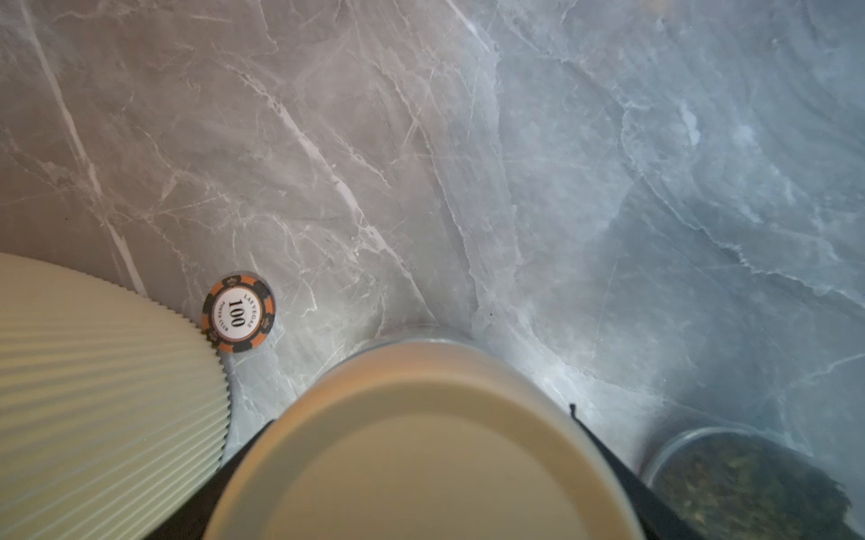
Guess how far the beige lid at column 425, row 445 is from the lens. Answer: 5.5 cm
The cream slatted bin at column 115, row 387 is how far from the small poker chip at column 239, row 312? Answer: 6.4 cm
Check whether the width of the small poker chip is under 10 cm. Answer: Yes
